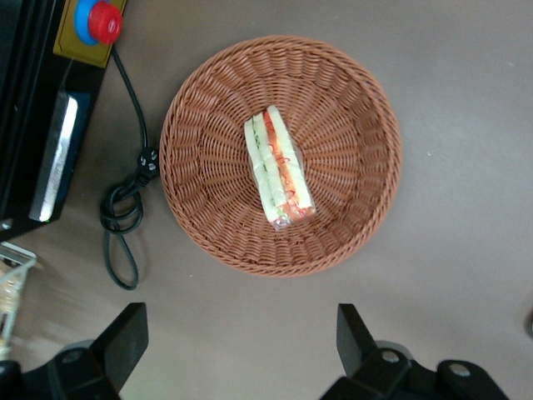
Would the basket make it through a 100 mm-wide passage? Write 1 for yes and 0 for no.
Answer:
0
How long would a straight line from the basket seen at x=208, y=100 to the sandwich seen at x=280, y=177 be?
Answer:
147 mm
